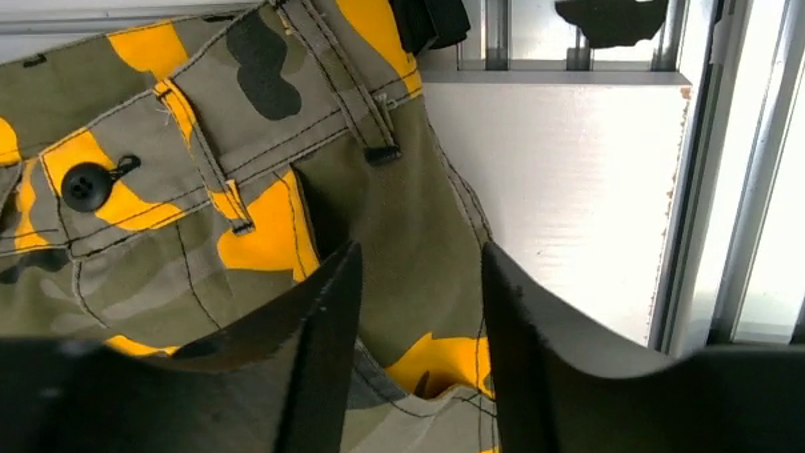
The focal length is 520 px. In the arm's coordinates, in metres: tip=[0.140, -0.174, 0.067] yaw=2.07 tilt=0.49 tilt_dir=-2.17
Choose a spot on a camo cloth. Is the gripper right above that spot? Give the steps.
Camo cloth: pixel (249, 113)
Going straight down, the gripper lands at: (443, 202)
Gap right in the image ≈ -0.066 m
Gap up in the image ≈ 0.028 m
Image right, in the arm's axes = (cos(yaw), sin(yaw)) = (cos(2.07), sin(2.07)) = (-0.479, 0.878)
Image up, in the arm's axes = (-sin(yaw), cos(yaw)) = (-0.878, -0.479)
Move = gap right · image right + gap up · image up = -0.066 · (-0.479, 0.878) + 0.028 · (-0.878, -0.479) = (0.007, -0.071) m
New position = tip + move = (0.140, -0.174) + (0.007, -0.071) = (0.147, -0.245) m
Length of the move = √(0.007² + (-0.071)²) = 0.071 m
Lined up (within 0.02 m)? 0.071 ≥ 0.02, so no
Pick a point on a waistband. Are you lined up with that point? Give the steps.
Waistband: pixel (203, 104)
Going straight down, the gripper lands at: (443, 202)
Gap right in the image ≈ -0.083 m
Gap up in the image ≈ 0.030 m
Image right, in the arm's axes = (cos(yaw), sin(yaw)) = (cos(2.07), sin(2.07)) = (-0.479, 0.878)
Image up, in the arm's axes = (-sin(yaw), cos(yaw)) = (-0.878, -0.479)
Move = gap right · image right + gap up · image up = -0.083 · (-0.479, 0.878) + 0.030 · (-0.878, -0.479) = (0.013, -0.087) m
New position = tip + move = (0.140, -0.174) + (0.013, -0.087) = (0.153, -0.261) m
Length of the move = √(0.013² + (-0.087)²) = 0.088 m
Lined up (within 0.02 m)? 0.088 ≥ 0.02, so no
